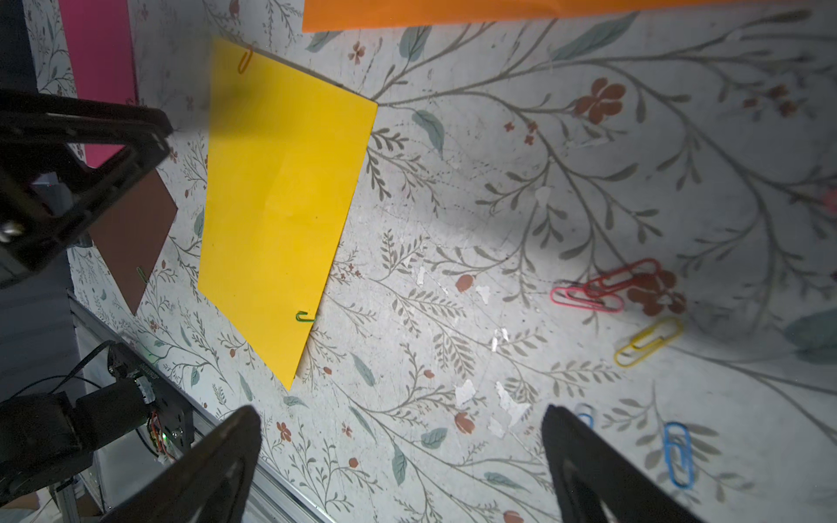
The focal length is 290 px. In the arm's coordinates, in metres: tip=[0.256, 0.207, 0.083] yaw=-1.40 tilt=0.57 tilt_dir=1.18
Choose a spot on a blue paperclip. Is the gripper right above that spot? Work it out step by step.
Blue paperclip: pixel (684, 447)
Where the gripper would land: (473, 335)
Gap right in the picture ≈ 0.091 m
Gap up in the picture ≈ -0.027 m
Picture right, in the arm's axes = (cos(yaw), sin(yaw)) = (cos(-1.40), sin(-1.40)) = (0.170, -0.985)
Picture up, in the arm's axes = (-sin(yaw), cos(yaw)) = (0.985, 0.170)
Move = gap right × picture right + gap up × picture up = 0.091 × (0.170, -0.985) + (-0.027) × (0.985, 0.170) = (-0.011, -0.094) m
New position = tip + move = (0.256, 0.207) + (-0.011, -0.094) = (0.245, 0.113) m
Length of the move = √((-0.011)² + (-0.094)²) = 0.095 m
Lined up (within 0.02 m)? 0.095 ≥ 0.02, so no
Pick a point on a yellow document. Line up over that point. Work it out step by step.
Yellow document: pixel (289, 126)
Where the gripper would land: (473, 335)
Gap right in the picture ≈ -0.130 m
Gap up in the picture ≈ 0.113 m
Picture right, in the arm's axes = (cos(yaw), sin(yaw)) = (cos(-1.40), sin(-1.40)) = (0.170, -0.985)
Picture up, in the arm's axes = (-sin(yaw), cos(yaw)) = (0.985, 0.170)
Move = gap right × picture right + gap up × picture up = -0.130 × (0.170, -0.985) + 0.113 × (0.985, 0.170) = (0.089, 0.147) m
New position = tip + move = (0.256, 0.207) + (0.089, 0.147) = (0.345, 0.354) m
Length of the move = √(0.089² + 0.147²) = 0.172 m
Lined up to begin with (within 0.02 m)? 0.172 ≥ 0.02, so no
